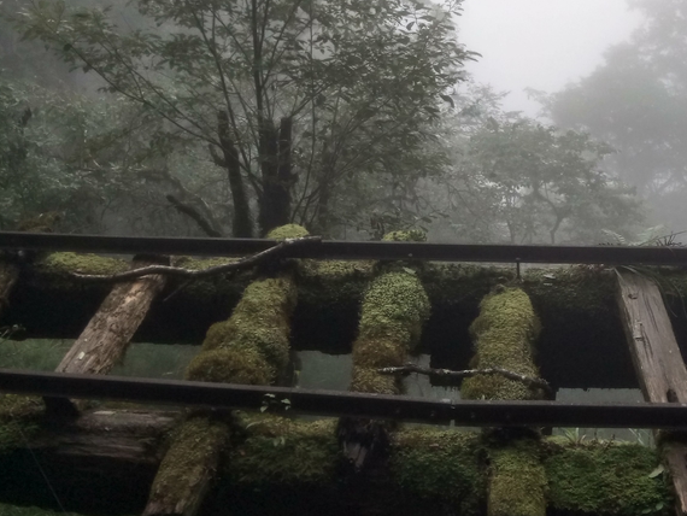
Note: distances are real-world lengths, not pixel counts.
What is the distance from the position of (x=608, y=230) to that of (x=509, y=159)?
286 cm

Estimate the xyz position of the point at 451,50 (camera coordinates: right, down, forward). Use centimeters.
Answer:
(119, -229, 835)

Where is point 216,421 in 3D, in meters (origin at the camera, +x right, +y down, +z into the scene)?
(-0.53, 0.69, 3.40)

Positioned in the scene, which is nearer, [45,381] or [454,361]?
[45,381]

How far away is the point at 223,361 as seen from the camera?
3.73 meters

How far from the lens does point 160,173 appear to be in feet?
33.5

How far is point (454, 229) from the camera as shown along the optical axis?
14.3 metres

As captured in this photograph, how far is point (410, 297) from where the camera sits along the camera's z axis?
424 centimetres

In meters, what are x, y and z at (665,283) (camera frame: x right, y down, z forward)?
(1.86, 0.15, 4.29)

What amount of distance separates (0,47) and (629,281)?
585 inches

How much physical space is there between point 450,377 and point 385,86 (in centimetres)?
533

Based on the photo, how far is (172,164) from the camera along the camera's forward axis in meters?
12.5

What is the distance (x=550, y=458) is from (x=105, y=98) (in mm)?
11918

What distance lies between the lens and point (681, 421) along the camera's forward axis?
3.01 meters

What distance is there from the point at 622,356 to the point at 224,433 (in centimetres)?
261

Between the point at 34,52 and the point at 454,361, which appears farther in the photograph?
the point at 34,52

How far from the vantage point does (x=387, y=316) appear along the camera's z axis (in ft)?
13.4

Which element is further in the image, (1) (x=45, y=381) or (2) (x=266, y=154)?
(2) (x=266, y=154)

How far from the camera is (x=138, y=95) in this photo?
30.3 ft

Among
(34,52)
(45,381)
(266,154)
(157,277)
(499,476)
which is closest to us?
(499,476)

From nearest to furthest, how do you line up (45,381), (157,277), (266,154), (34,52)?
(45,381)
(157,277)
(266,154)
(34,52)

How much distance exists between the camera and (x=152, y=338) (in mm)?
5162

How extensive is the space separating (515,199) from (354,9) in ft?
22.4
